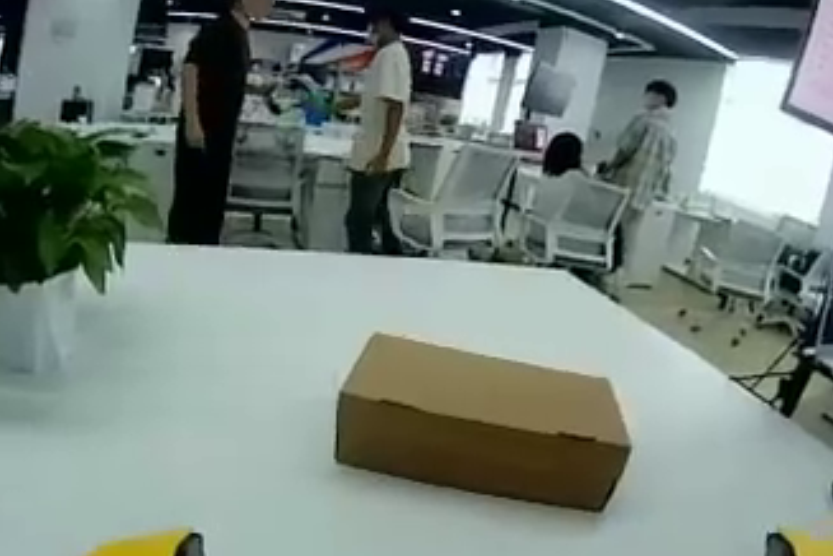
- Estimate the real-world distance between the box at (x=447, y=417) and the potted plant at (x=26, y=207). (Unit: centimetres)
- Approximately 51 cm.
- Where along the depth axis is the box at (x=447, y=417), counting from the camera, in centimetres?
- Approximately 51 cm.
